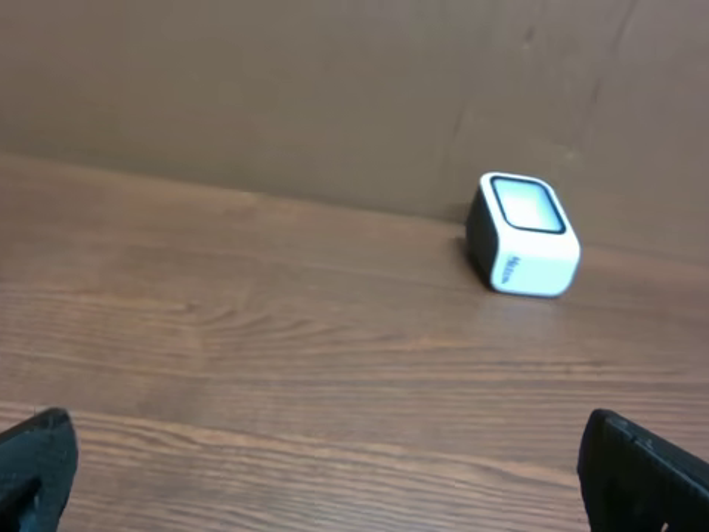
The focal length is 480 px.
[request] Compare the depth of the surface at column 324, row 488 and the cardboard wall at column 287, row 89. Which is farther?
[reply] The cardboard wall at column 287, row 89.
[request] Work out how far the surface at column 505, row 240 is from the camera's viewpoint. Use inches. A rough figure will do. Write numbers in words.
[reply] Nineteen inches.
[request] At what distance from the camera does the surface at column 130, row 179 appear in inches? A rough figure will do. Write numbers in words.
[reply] Twenty-three inches.
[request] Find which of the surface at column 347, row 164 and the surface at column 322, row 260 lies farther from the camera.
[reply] The surface at column 347, row 164.
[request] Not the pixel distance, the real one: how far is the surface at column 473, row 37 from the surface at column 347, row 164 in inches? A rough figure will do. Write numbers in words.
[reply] Eight inches.
